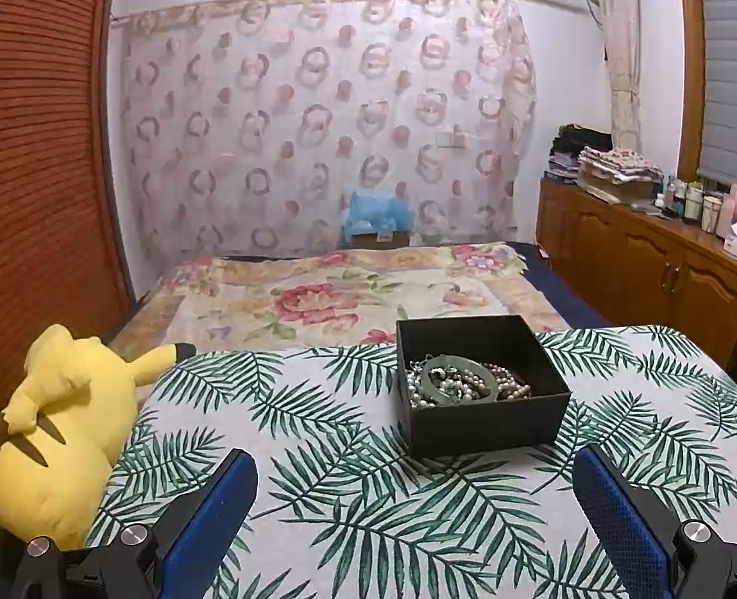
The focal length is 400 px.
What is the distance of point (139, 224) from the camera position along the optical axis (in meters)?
2.027

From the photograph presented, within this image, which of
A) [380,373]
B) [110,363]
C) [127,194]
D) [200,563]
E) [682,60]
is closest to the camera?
[200,563]

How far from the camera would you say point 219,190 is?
2.012m

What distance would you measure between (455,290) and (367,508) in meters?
1.055

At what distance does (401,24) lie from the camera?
5.728ft

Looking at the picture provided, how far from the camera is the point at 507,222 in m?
2.196

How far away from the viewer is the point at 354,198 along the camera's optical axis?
2136 millimetres

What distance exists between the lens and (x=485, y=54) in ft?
5.972

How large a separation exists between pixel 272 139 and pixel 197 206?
548mm

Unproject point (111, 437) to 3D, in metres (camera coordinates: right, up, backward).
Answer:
(-0.443, -0.215, -0.535)

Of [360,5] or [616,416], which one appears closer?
[616,416]

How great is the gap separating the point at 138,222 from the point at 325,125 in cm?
120.8

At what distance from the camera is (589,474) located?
89 mm

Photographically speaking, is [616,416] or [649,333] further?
[649,333]

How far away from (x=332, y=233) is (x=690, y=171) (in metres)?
1.953

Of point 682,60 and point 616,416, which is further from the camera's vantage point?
point 682,60

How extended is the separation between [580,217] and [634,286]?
20.70 inches

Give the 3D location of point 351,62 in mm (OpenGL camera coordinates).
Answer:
(-123, 1258, -1823)

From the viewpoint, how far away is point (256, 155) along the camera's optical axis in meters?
1.966

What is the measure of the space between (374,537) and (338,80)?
210.5 cm

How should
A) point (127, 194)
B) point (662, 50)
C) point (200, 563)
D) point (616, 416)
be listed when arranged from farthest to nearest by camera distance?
point (127, 194), point (662, 50), point (616, 416), point (200, 563)

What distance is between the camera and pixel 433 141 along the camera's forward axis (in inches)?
80.05

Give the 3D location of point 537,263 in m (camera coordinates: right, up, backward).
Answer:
(0.654, 0.152, -1.437)
